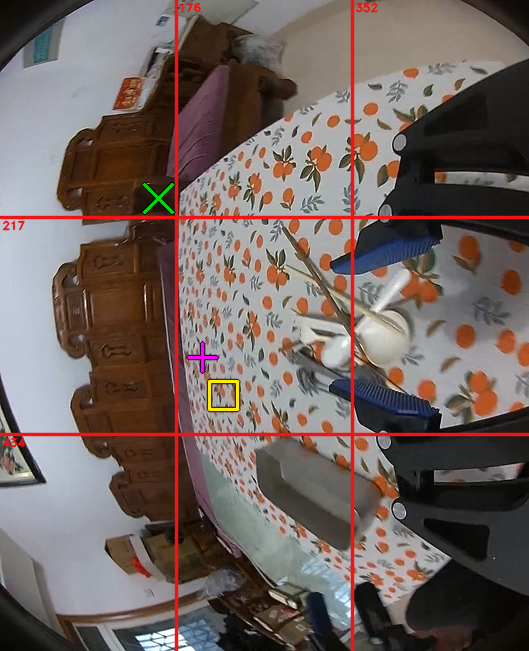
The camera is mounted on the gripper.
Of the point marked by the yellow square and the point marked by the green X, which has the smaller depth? the point marked by the yellow square
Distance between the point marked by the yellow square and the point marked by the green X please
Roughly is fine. 30 inches
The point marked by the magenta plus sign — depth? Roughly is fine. 24 inches
